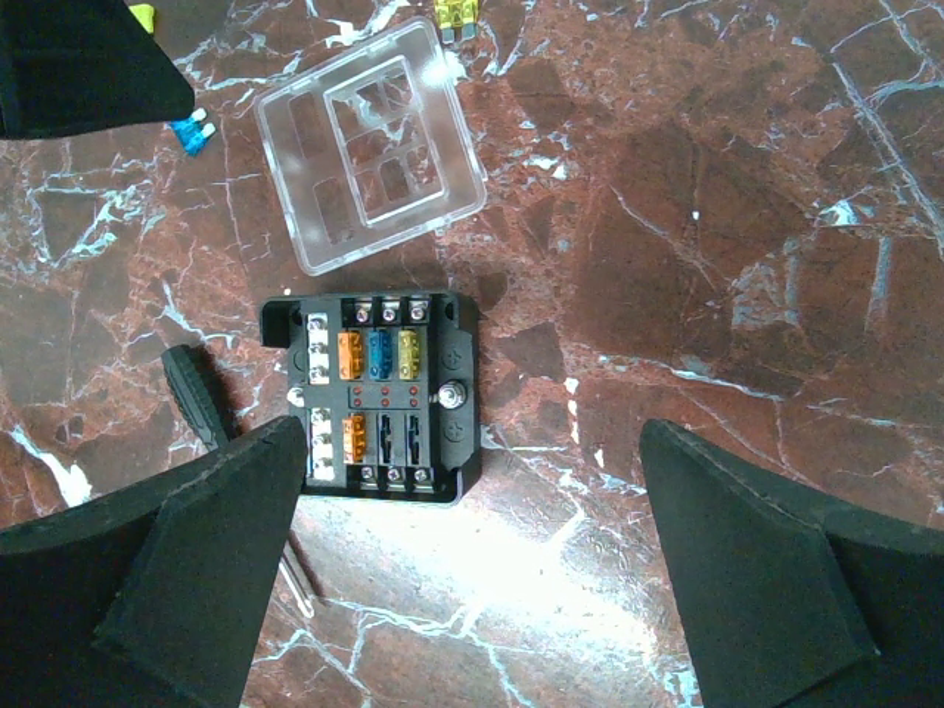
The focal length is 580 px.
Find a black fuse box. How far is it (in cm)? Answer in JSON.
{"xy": [381, 362], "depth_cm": 23.1}
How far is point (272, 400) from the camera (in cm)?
27.9
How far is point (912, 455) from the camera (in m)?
0.21
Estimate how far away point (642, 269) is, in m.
0.23
